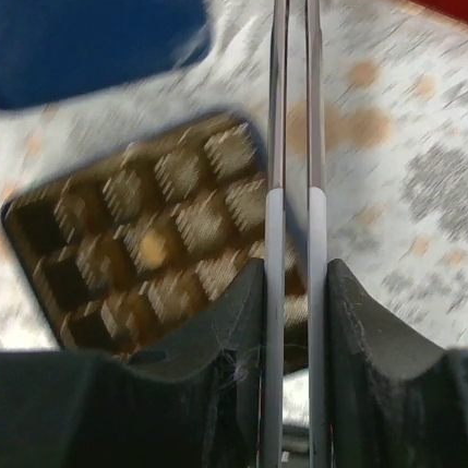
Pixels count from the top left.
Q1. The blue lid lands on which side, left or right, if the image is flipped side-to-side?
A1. right

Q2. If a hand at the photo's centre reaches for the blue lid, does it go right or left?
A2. left

